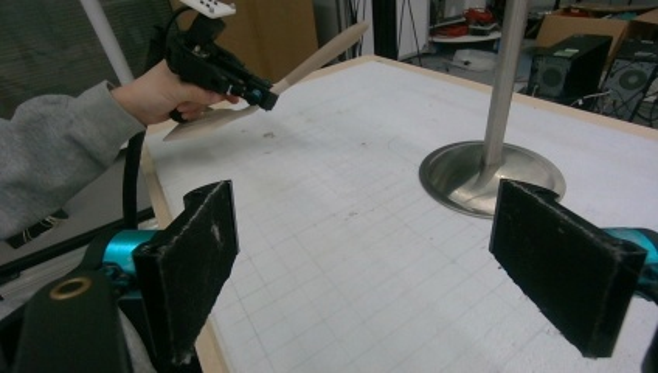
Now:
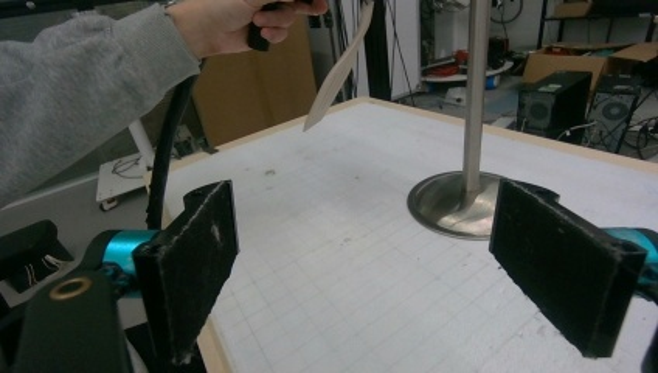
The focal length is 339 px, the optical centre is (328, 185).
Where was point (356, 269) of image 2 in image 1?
[362, 248]
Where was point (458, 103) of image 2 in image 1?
[466, 66]
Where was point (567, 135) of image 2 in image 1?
[579, 105]
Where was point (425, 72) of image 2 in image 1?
[433, 31]
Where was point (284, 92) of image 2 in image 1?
[284, 48]
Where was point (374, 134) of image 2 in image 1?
[382, 96]
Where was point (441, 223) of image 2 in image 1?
[456, 198]
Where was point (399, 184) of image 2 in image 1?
[410, 153]
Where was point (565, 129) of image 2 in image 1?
[578, 98]
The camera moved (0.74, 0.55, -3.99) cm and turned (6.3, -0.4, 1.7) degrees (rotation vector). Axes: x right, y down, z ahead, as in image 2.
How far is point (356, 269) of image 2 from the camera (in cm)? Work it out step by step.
In image 1: (362, 248)
Lens distortion: small
With the camera's turn undone = (362, 248) rotated by (-6.3, 0.4, -1.7) degrees = (368, 286)
Shift in y = 286 - 269 = 17 px
Pixels from centre = 286 - 185 = 101 px
Depth = (focal length × move down - pixels from centre × move ahead) / shift = (339 × 0.55 - 101 × (-3.99)) / 17 = (186.45 - (-402.99)) / 17 = 589.44 / 17 = 34.7 cm
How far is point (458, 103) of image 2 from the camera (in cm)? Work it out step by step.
In image 1: (466, 66)
Lens distortion: small
With the camera's turn undone = (466, 66) rotated by (-6.3, 0.4, -1.7) degrees = (461, 102)
Shift in x = 461 - 458 = 3 px, too small to triangulate
Estimated depth ≈ 278.8 cm
